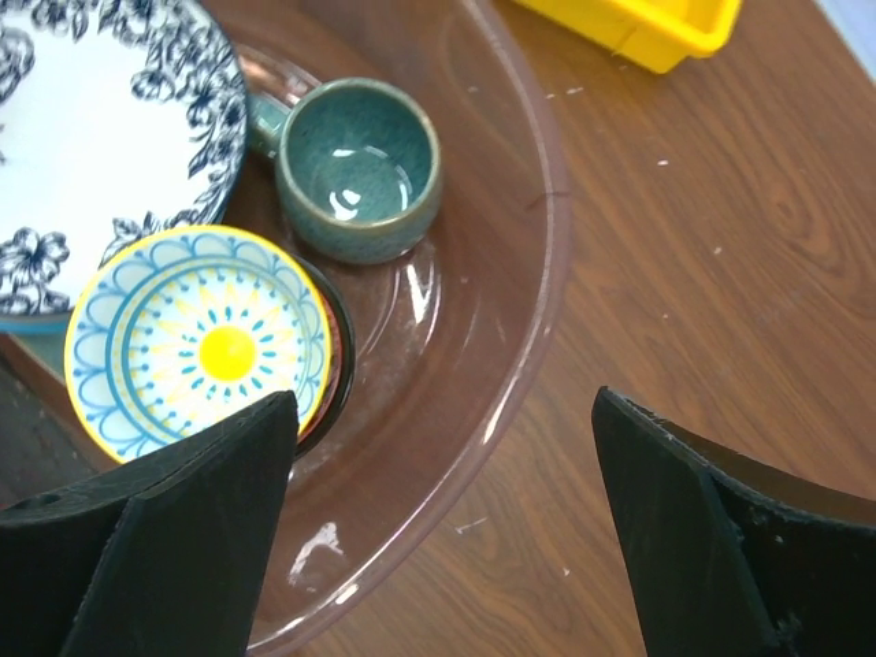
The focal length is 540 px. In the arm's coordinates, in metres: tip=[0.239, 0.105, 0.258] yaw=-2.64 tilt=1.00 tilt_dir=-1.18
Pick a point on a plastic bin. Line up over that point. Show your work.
Plastic bin: pixel (654, 33)
Where the gripper would land: (390, 398)
Offset right in the picture ≈ 0.184 m
Offset up in the picture ≈ 0.265 m
Picture right, in the arm's axes = (cos(yaw), sin(yaw)) = (cos(-2.64), sin(-2.64)) = (-0.877, -0.481)
Picture up, in the arm's axes = (-sin(yaw), cos(yaw)) = (0.481, -0.877)
Move = offset right × picture right + offset up × picture up = 0.184 × (-0.877, -0.481) + 0.265 × (0.481, -0.877) = (-0.034, -0.321) m
Goal = tip + move = (0.239, 0.105) + (-0.034, -0.321) = (0.205, -0.216) m
Distance to move = √((-0.034)² + (-0.321)²) = 0.323 m
Lined up already (within 0.02 m)? 0.323 ≥ 0.02, so no
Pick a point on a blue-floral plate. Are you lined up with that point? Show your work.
Blue-floral plate: pixel (201, 320)
Where the gripper would land: (390, 398)
Offset right in the picture ≈ -0.105 m
Offset up in the picture ≈ 0.040 m
Picture right, in the arm's axes = (cos(yaw), sin(yaw)) = (cos(-2.64), sin(-2.64)) = (-0.877, -0.481)
Picture up, in the arm's axes = (-sin(yaw), cos(yaw)) = (0.481, -0.877)
Move = offset right × picture right + offset up × picture up = -0.105 × (-0.877, -0.481) + 0.040 × (0.481, -0.877) = (0.111, 0.015) m
Goal = tip + move = (0.239, 0.105) + (0.111, 0.015) = (0.350, 0.120) m
Distance to move = √(0.111² + 0.015²) = 0.112 m
Lined up (within 0.02 m)? 0.112 ≥ 0.02, so no
